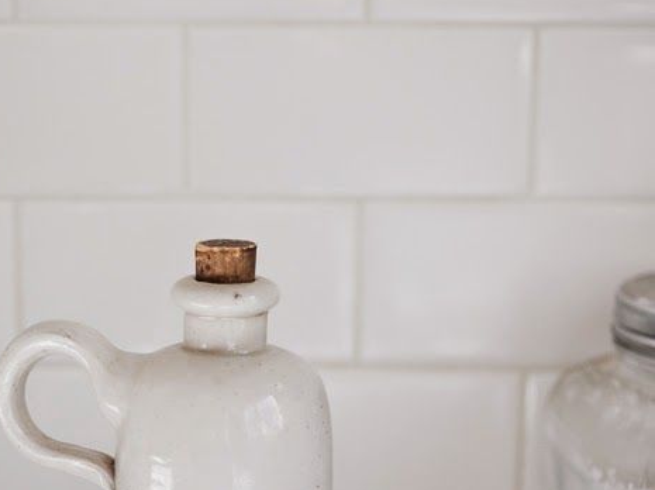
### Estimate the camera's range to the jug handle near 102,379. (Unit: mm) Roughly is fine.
Around 980 millimeters.

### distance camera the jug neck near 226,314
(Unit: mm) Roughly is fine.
Around 962 millimeters.

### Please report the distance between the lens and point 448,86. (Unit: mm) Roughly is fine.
Around 1184 millimeters.

